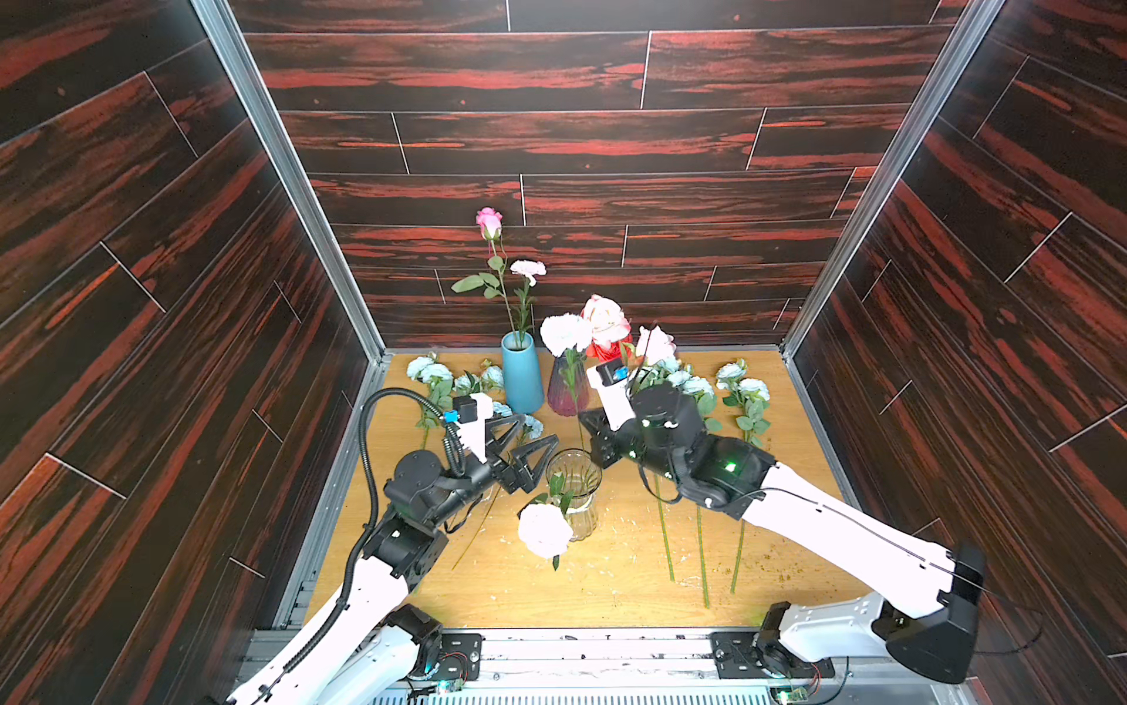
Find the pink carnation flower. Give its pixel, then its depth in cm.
(532, 268), 89.2 cm
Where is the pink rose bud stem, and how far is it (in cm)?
(489, 220), 86.0 cm
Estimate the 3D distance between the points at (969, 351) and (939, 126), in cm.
41.8
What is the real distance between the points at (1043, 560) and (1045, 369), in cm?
26.7
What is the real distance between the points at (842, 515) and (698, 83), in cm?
72.6
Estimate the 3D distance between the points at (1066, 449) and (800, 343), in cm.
68.1
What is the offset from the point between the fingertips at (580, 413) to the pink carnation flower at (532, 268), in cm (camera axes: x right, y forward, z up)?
-9.1, 20.8, 28.9
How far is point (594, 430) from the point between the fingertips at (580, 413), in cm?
10.9
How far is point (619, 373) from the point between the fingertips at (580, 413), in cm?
14.4
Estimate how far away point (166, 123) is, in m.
0.608
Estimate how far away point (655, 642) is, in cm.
78.1
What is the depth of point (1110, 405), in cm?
52.0
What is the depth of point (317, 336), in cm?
96.9
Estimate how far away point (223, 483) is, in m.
0.713
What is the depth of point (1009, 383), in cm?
64.0
